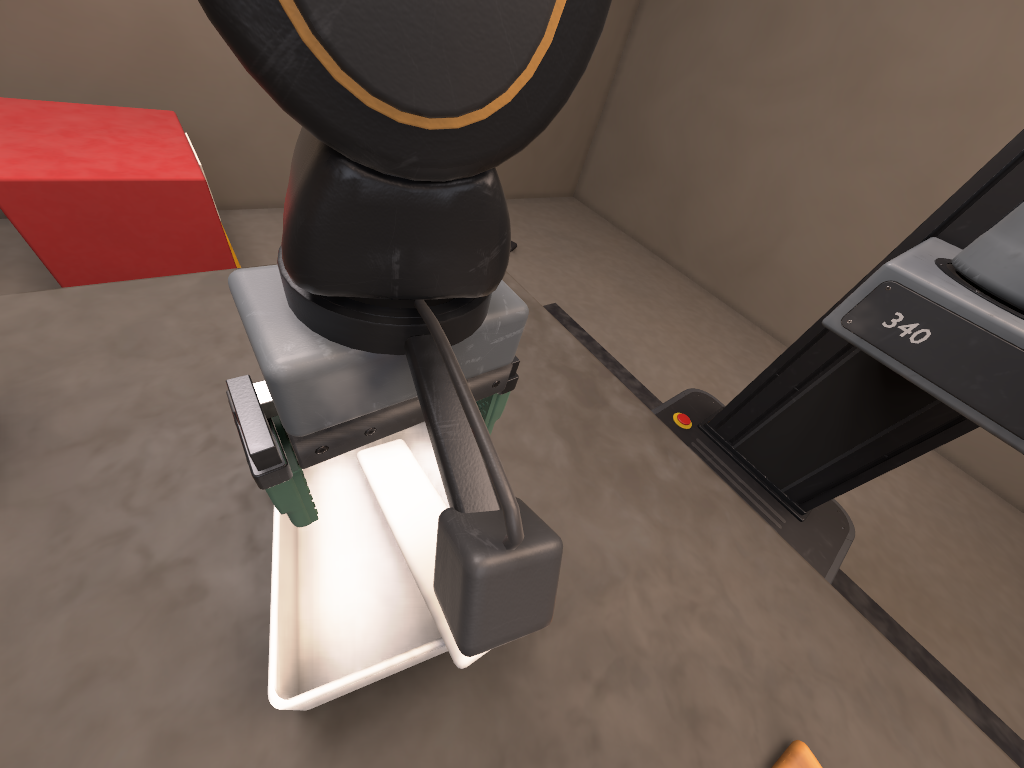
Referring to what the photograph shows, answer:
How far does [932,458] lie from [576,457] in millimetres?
1947

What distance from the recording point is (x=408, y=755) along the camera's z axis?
22.2 centimetres

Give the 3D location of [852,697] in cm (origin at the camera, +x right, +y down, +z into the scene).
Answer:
(28.8, 26.5, 30.4)

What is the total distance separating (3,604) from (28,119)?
1.335m

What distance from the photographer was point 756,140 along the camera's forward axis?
1633 millimetres

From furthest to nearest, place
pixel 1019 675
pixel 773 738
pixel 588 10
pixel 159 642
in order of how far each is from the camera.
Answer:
pixel 1019 675 → pixel 773 738 → pixel 159 642 → pixel 588 10

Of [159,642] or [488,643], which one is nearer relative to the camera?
[488,643]

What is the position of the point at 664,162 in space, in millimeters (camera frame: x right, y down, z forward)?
(836, -1214, 1971)

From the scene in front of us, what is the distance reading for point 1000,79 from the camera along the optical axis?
1121mm

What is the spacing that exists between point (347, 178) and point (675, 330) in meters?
1.761

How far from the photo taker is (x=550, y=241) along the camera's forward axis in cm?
195.1

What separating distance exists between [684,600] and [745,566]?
8.8 centimetres

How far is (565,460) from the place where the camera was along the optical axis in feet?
1.299

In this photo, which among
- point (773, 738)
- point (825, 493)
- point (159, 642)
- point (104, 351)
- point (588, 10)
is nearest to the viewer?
point (588, 10)

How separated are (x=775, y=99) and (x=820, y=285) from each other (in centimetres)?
82.1

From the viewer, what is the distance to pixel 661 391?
1328 millimetres

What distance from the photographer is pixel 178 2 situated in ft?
3.408

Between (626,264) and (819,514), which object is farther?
(626,264)

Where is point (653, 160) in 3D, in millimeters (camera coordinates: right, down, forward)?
(792, -1252, 2013)

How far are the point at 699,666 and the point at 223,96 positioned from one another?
189.4 cm

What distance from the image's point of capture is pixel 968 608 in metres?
1.013

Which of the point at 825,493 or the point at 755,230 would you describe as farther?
the point at 755,230

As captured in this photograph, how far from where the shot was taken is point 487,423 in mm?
218
